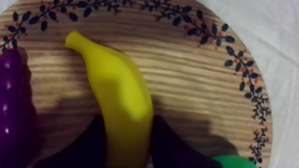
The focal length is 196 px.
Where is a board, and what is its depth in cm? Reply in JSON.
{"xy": [188, 66], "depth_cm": 13.7}
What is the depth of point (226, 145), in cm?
14.8
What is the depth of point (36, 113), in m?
0.133
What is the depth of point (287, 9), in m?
0.151
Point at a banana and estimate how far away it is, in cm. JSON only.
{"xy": [117, 102], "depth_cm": 11.4}
